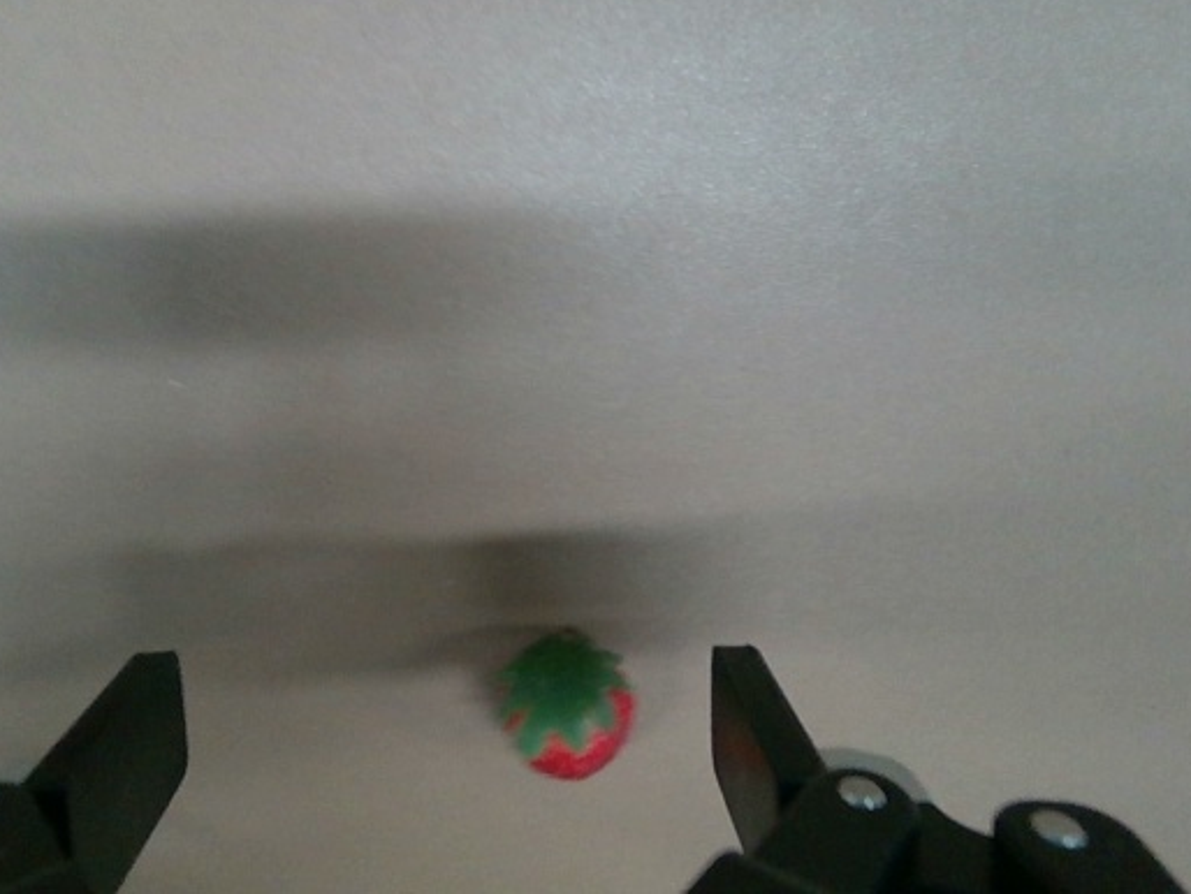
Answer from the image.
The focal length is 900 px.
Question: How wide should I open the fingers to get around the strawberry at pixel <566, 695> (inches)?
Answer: Around 1.1 in across.

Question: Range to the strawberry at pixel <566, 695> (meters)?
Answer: That's 0.203 m.

